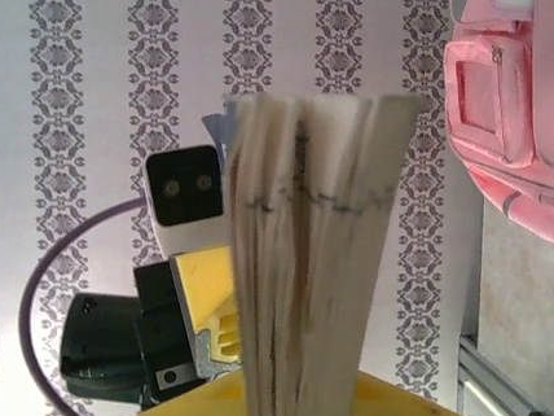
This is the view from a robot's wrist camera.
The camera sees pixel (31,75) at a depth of 723mm.
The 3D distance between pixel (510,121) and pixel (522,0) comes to 101mm.
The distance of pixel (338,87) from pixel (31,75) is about 439mm.
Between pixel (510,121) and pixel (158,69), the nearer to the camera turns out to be pixel (510,121).
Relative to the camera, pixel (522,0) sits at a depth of 399mm.
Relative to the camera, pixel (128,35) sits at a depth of 729mm.
